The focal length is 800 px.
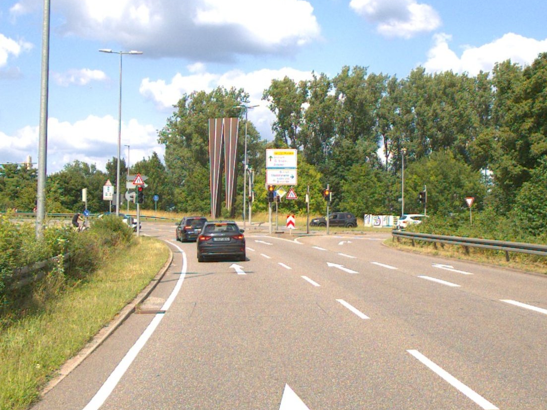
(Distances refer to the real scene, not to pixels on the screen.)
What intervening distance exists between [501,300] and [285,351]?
23.5 ft

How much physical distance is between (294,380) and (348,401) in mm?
924

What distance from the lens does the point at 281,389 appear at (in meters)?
7.16

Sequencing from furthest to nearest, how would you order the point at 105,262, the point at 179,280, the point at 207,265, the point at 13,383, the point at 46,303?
1. the point at 207,265
2. the point at 105,262
3. the point at 179,280
4. the point at 46,303
5. the point at 13,383

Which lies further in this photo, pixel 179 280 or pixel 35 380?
pixel 179 280

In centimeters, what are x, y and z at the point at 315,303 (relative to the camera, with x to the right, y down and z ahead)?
(77, 172, 1464)

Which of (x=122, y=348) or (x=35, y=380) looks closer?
(x=35, y=380)

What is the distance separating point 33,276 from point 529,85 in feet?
130

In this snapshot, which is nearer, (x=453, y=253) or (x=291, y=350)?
(x=291, y=350)

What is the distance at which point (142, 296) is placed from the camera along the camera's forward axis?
1514 cm

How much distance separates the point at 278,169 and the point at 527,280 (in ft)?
125

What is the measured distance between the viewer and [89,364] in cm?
841

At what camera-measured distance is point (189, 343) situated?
32.5ft

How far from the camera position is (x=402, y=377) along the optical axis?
7.82 m

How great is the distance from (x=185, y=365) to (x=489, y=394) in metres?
3.17

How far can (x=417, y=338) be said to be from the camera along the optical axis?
10294 mm

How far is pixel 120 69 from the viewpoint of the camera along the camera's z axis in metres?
44.2

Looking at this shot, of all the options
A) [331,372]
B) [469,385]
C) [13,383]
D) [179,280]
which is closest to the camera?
[13,383]

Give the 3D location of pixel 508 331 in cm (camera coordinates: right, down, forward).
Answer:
(324, 166, 1106)

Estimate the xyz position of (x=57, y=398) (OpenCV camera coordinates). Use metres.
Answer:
(-1.86, 1.59, 6.84)

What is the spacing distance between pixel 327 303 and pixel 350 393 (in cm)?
755

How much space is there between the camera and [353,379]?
7.73m

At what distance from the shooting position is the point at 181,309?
13598 mm
